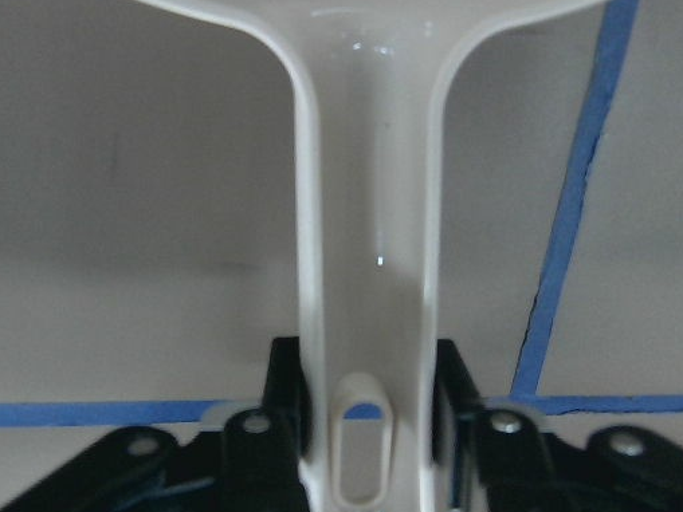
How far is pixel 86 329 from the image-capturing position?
0.201 meters

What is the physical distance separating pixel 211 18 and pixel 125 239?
0.287 ft

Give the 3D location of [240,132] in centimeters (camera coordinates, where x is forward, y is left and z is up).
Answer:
(18.8, 3.1, 3.8)

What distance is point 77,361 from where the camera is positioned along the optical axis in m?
0.204

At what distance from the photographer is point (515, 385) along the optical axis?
0.237m

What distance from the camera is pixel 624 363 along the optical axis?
24.3cm

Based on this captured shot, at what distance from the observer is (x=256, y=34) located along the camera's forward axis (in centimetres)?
13.2

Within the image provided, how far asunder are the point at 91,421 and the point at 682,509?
181 millimetres

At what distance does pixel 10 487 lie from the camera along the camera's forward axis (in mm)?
216

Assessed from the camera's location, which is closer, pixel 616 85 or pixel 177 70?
pixel 177 70

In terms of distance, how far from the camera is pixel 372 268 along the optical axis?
0.149m

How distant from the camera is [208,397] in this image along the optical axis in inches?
8.53

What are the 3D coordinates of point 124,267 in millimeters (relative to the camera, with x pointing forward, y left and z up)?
(197, 70, -4)

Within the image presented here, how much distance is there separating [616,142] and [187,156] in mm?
141

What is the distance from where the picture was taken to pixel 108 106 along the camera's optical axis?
0.178 m

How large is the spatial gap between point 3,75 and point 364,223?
112 millimetres

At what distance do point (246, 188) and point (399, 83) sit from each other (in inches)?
2.77

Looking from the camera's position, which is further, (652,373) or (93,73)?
(652,373)

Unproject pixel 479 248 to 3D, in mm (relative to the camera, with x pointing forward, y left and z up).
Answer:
(216, -47, 3)

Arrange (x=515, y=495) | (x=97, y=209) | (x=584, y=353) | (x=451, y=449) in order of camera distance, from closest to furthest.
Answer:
(x=515, y=495), (x=451, y=449), (x=97, y=209), (x=584, y=353)

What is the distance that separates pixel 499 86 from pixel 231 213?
0.093m

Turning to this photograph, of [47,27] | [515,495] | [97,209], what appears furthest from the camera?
[97,209]

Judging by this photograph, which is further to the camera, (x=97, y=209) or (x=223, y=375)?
(x=223, y=375)
